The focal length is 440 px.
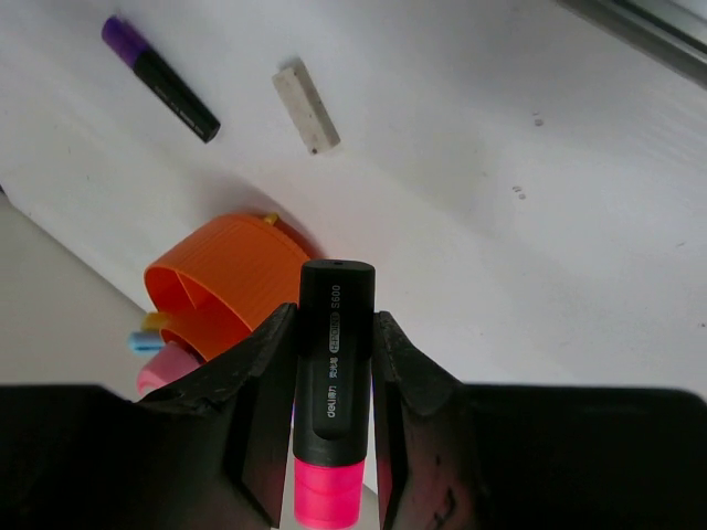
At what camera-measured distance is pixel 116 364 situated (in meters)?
0.717

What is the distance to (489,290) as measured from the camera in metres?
0.293

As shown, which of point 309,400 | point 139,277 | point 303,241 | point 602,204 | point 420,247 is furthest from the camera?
point 139,277

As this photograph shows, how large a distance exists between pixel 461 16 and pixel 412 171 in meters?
0.090

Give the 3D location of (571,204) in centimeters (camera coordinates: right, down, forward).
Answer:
(11.3, -3.3, 22.4)

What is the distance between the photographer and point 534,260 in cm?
25.8

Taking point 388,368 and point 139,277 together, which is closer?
point 388,368

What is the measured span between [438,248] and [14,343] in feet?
2.388

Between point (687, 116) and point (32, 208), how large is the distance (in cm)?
88.8

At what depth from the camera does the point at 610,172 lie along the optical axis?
20.3 cm

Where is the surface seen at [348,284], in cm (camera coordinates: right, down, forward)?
(-0.2, 0.5, 14.0)

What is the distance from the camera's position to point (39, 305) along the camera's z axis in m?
0.728

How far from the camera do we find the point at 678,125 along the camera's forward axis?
0.583ft

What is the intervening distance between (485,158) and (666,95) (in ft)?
0.271

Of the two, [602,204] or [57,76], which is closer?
[602,204]

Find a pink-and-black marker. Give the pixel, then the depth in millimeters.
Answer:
[334, 363], 144 millimeters

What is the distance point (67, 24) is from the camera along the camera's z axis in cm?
35.9

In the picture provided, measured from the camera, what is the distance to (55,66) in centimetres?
41.1
